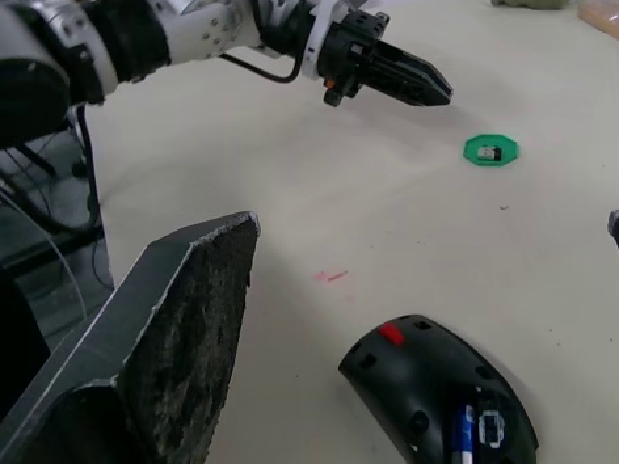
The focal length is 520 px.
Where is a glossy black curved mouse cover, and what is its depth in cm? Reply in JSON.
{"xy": [415, 372], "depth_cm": 24.2}
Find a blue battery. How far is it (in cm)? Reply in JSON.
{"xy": [464, 421], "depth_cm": 22.5}
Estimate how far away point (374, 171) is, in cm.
43.5
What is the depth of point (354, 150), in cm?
46.6
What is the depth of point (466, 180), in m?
0.412
